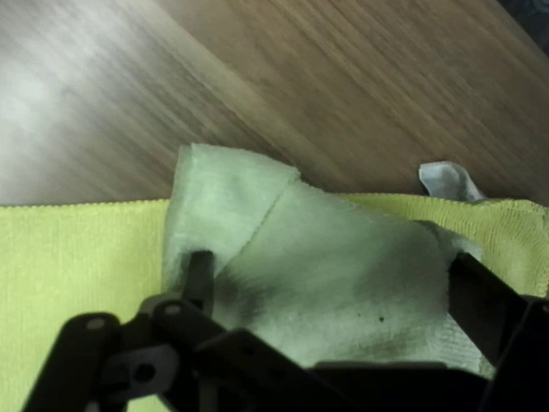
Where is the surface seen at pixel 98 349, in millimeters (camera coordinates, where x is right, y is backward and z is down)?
(-40, -95, 32)

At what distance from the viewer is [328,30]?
0.187 metres

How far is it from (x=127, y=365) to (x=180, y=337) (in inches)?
0.68

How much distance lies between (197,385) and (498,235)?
16.3cm

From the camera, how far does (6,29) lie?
15.7 cm

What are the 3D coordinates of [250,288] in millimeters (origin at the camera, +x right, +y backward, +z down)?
(-9, -151, 29)

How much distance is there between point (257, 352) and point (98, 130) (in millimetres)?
119

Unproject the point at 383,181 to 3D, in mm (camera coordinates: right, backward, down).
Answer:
(49, -200, -11)

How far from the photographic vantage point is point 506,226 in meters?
0.204

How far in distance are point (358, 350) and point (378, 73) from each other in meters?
0.118

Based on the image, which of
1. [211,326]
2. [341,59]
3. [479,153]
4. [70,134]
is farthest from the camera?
[479,153]

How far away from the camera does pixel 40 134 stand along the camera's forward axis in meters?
0.163

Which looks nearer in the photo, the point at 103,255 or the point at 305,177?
the point at 103,255

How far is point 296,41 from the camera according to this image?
0.184 meters

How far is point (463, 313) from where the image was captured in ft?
0.493

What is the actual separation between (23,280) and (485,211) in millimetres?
196

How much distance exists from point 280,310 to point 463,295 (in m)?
0.062

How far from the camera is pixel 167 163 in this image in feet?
0.577

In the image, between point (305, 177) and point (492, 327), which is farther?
point (305, 177)

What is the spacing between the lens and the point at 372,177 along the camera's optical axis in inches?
7.82

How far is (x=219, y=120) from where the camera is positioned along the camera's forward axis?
0.179 metres

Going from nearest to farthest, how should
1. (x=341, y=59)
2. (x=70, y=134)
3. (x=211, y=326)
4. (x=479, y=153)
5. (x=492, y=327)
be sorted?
(x=211, y=326) < (x=492, y=327) < (x=70, y=134) < (x=341, y=59) < (x=479, y=153)

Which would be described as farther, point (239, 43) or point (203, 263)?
point (239, 43)
